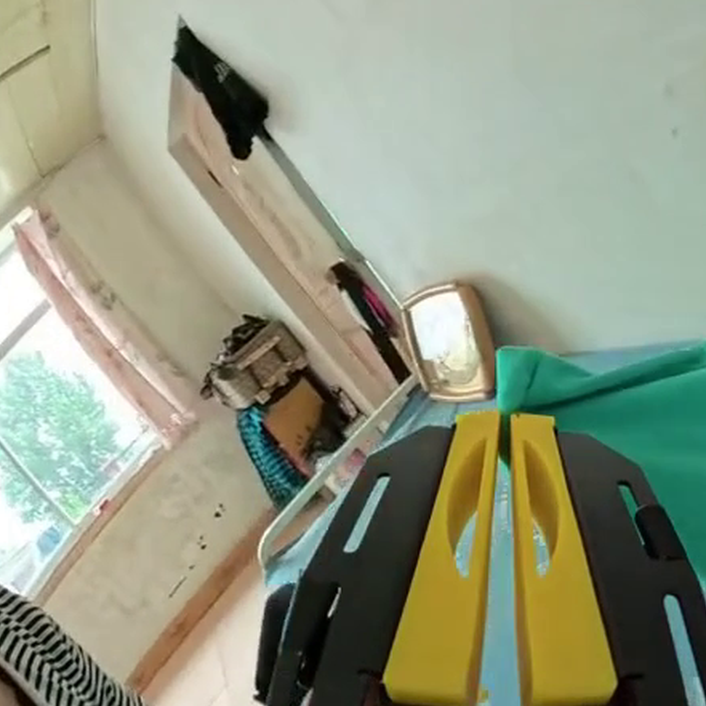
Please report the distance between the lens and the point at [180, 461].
That's 324.4 centimetres.
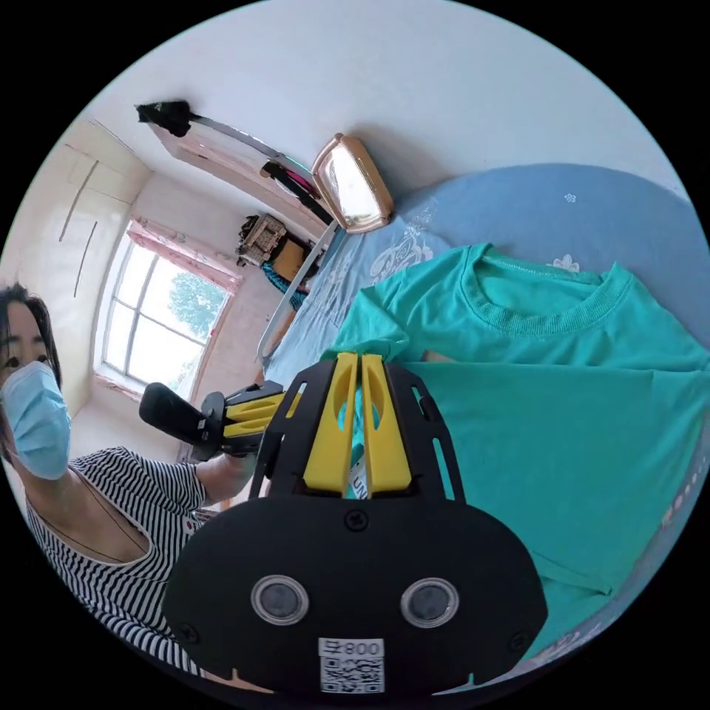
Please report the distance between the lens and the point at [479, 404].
That's 21.2 centimetres.
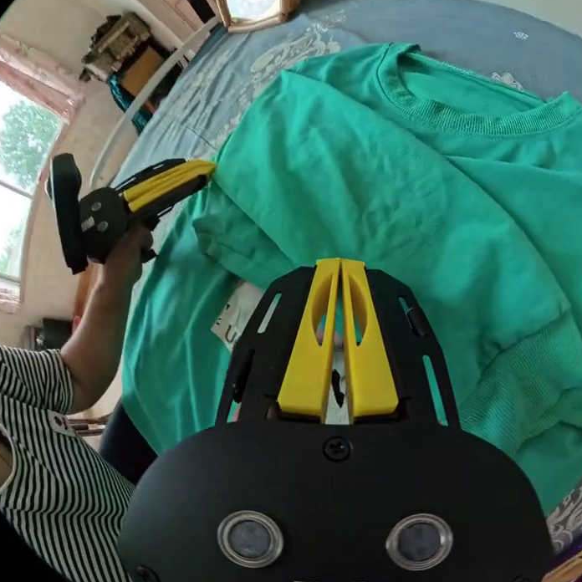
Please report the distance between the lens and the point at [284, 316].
That's 8.8 centimetres.
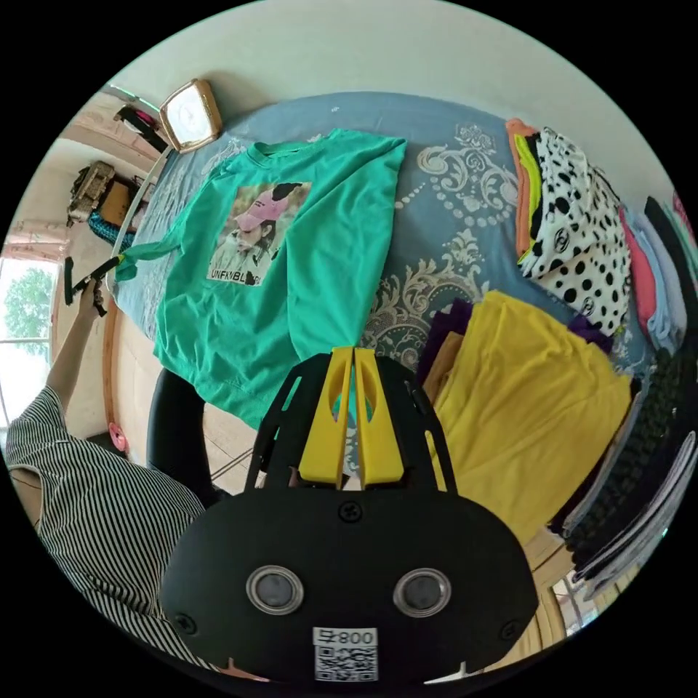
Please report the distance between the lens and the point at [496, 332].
That's 19.8 centimetres.
